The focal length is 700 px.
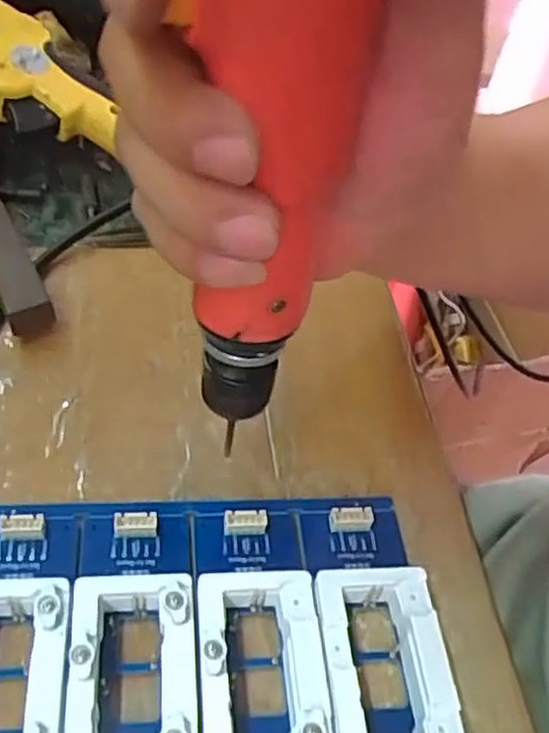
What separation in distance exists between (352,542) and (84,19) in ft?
1.194

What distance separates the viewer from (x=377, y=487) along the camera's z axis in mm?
292

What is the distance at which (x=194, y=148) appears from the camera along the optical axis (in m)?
0.162

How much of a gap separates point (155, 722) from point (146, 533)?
6.4 centimetres

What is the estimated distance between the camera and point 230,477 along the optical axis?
0.285 m

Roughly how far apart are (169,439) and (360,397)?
0.091m

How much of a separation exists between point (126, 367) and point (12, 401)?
0.172 ft

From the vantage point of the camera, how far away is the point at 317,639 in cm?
23.1

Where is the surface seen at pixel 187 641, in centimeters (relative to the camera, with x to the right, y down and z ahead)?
(-2.8, 8.8, 22.3)

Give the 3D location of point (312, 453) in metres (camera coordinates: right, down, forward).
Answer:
(0.016, 0.038, 0.302)

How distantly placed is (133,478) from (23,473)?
0.044 meters

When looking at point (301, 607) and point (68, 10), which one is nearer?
point (301, 607)

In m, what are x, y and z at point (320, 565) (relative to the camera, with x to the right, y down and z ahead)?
(0.017, 0.075, 0.264)

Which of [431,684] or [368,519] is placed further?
[368,519]

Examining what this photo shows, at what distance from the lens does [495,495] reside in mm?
432

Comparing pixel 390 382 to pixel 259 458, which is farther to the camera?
pixel 390 382

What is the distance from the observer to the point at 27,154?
15.47 inches

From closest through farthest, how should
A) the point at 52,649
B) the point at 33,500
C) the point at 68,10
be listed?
the point at 52,649
the point at 33,500
the point at 68,10

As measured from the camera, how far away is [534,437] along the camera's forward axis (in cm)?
91.0

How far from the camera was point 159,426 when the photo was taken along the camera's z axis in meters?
0.299

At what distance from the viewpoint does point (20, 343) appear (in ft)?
1.022

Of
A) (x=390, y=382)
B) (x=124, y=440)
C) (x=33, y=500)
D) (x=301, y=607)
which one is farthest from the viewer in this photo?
(x=390, y=382)
